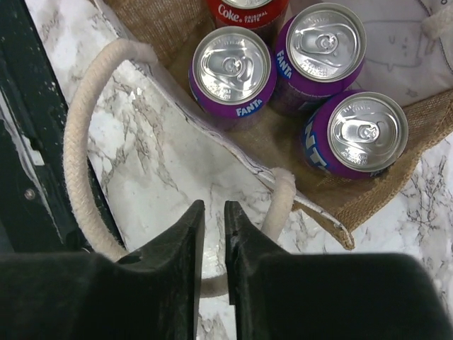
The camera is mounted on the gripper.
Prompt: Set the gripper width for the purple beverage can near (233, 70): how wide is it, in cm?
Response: roughly 6.1 cm

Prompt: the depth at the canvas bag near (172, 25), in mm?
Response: The camera is 228 mm from the canvas bag near (172, 25).

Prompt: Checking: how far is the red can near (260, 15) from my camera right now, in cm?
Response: I'd estimate 19.5 cm.

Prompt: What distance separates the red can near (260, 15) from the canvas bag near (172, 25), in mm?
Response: I get 76 mm.

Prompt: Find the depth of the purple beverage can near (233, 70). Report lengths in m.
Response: 0.190 m or so.

